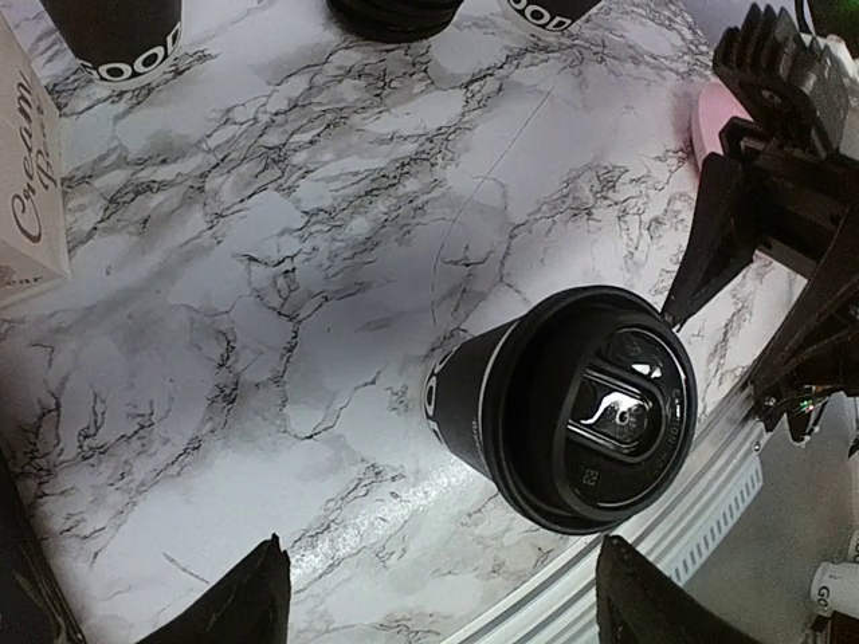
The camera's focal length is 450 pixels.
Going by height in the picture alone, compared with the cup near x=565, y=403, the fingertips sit lower.
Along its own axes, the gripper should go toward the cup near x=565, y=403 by 3 centimetres to the right and 2 centimetres up.
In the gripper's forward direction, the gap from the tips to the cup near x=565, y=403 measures 4 centimetres.
